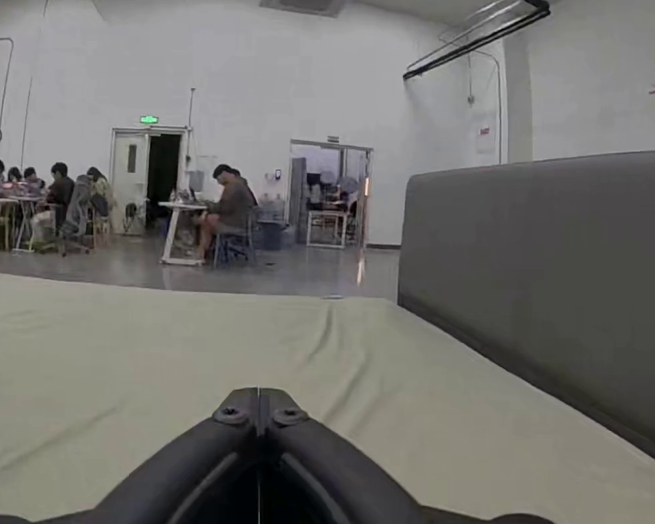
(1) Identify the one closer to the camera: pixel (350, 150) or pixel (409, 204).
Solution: pixel (409, 204)
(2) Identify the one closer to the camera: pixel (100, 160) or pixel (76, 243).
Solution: pixel (76, 243)
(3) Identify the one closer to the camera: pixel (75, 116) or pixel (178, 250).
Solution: pixel (178, 250)
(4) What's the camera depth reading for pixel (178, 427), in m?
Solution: 0.53
